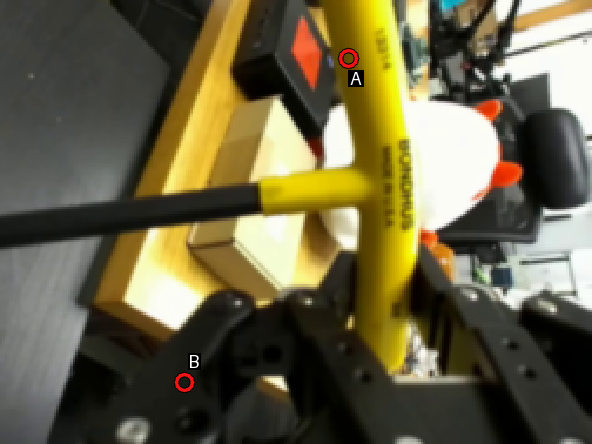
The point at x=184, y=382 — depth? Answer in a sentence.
The range from the camera to the point at x=184, y=382 is 9.2 cm.
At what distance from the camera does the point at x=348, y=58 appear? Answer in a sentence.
Measured from the camera, the point at x=348, y=58 is 12.0 cm away.
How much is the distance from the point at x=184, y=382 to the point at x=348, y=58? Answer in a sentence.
Measured point to point, the point at x=184, y=382 and the point at x=348, y=58 are 8.7 cm apart.
